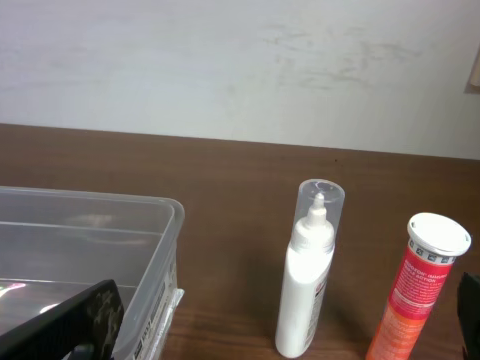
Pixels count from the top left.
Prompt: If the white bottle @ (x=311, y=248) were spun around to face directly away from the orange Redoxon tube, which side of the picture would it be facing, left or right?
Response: left

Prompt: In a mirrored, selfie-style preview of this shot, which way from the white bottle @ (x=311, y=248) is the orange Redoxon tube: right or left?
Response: left

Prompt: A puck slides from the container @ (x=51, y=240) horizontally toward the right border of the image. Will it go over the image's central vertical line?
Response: yes

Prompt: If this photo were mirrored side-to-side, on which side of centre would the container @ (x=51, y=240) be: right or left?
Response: right

